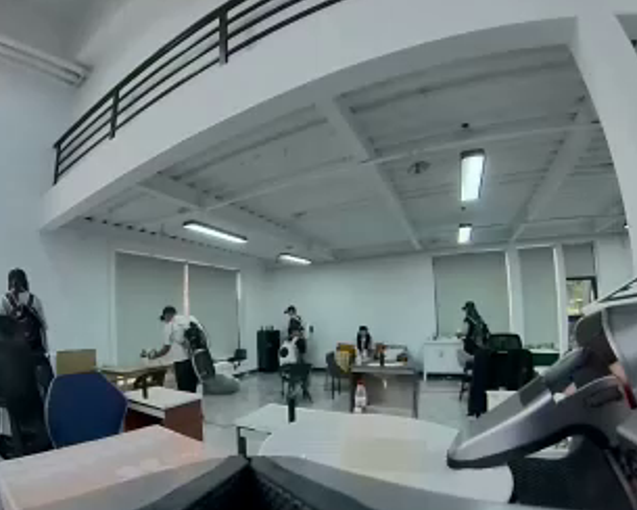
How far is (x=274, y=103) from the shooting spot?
6.085 ft

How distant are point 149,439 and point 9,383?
1004mm

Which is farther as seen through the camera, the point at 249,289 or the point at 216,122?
the point at 249,289

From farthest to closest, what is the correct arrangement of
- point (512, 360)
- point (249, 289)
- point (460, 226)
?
point (249, 289)
point (460, 226)
point (512, 360)

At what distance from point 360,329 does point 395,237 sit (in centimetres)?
189.7

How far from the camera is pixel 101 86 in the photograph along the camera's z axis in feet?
10.81

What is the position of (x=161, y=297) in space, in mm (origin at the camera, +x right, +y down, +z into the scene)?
(-2658, 693, 4883)

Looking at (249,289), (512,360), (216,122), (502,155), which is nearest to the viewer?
(216,122)

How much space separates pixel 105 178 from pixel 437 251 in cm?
562.1

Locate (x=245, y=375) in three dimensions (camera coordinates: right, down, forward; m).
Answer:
(-1.457, 2.484, 6.047)

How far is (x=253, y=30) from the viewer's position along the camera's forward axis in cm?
221.1

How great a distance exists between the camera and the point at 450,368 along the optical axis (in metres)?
5.52

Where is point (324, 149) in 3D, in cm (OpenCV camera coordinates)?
(7.5, -98.0, 295.1)

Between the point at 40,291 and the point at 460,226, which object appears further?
the point at 460,226

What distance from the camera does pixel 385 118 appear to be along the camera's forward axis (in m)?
2.52

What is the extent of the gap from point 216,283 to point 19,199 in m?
3.81

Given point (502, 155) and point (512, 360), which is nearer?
point (512, 360)

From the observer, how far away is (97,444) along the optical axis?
75.5 centimetres

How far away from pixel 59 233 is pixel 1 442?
10.820ft

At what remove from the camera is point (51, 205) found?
115.07 inches

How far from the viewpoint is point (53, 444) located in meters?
0.97

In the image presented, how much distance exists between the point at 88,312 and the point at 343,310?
15.416 feet

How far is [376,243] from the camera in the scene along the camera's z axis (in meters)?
6.39
